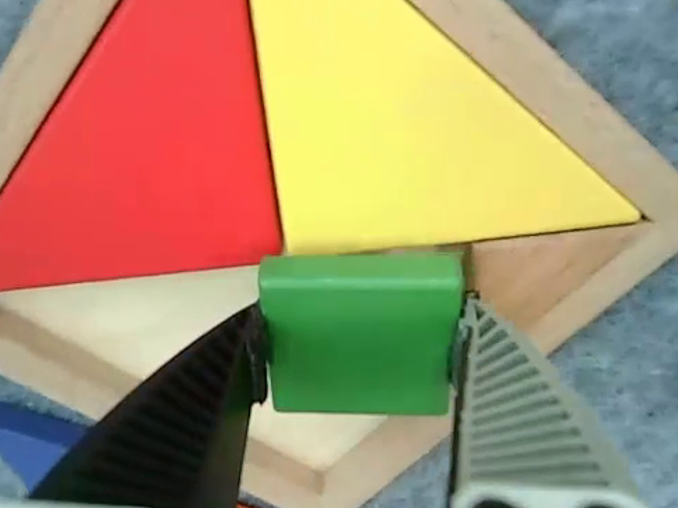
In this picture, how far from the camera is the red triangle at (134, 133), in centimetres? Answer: Approx. 11.0 centimetres
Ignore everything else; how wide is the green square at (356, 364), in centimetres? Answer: Approx. 3.6 centimetres
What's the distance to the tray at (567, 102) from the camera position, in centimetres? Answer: Approx. 10.9 centimetres
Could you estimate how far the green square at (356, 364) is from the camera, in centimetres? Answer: Approx. 12.5 centimetres
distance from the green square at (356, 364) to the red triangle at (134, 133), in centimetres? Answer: Approx. 6.1 centimetres
